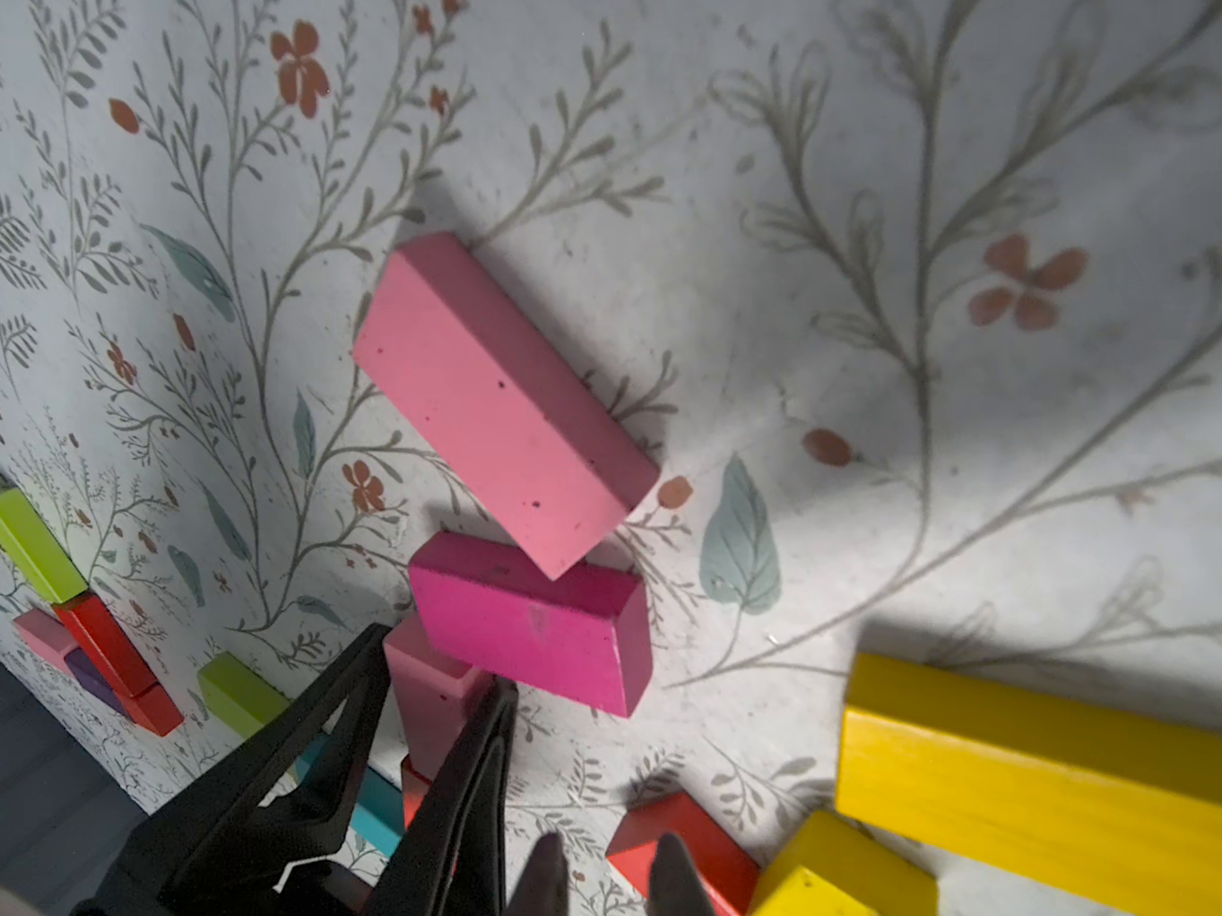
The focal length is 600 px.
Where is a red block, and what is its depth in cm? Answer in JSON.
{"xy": [105, 643], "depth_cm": 34.4}
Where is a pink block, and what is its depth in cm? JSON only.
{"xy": [452, 351], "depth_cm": 11.1}
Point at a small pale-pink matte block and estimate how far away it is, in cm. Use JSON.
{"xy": [439, 687], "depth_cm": 17.1}
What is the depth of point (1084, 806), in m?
0.095
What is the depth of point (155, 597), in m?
0.297
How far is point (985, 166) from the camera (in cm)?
7.5
